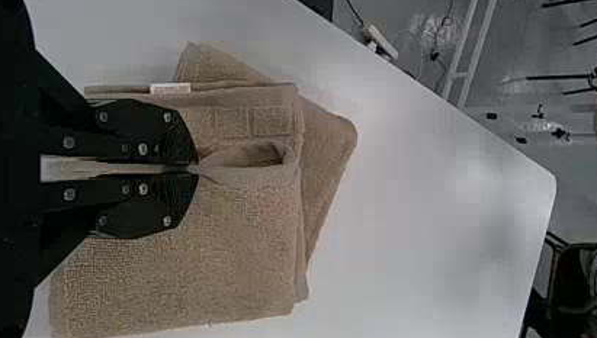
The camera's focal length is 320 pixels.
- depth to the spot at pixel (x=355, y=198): 362 mm
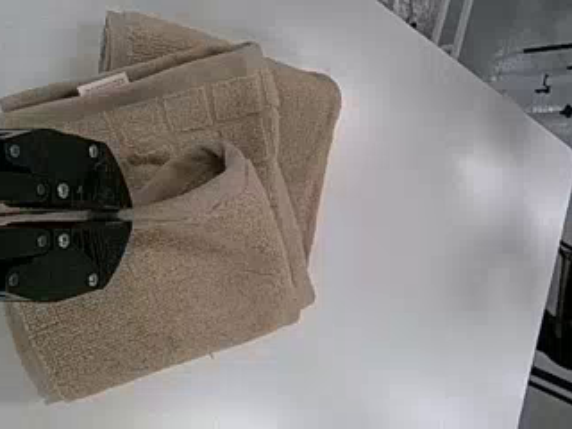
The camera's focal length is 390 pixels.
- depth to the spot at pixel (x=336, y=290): 379 mm
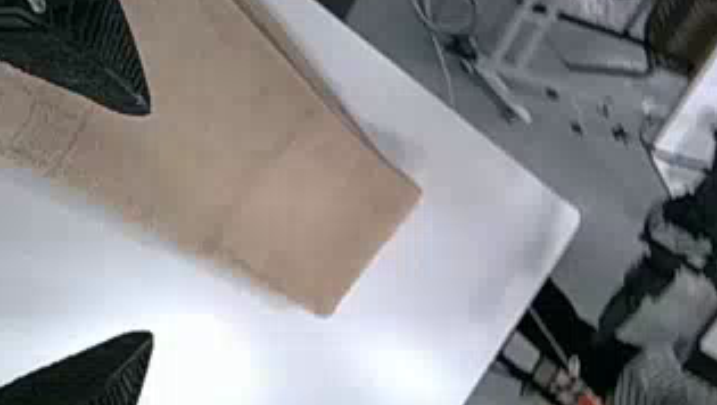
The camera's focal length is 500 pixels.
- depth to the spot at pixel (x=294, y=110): 405 mm
